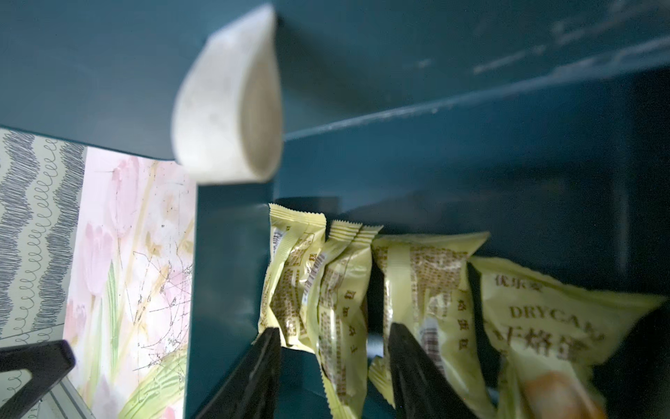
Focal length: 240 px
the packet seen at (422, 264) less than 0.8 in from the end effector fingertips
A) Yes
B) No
B) No
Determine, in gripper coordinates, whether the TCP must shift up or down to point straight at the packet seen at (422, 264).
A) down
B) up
B) up
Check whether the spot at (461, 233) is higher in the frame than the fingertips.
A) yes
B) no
A) yes
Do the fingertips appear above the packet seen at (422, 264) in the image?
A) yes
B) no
B) no
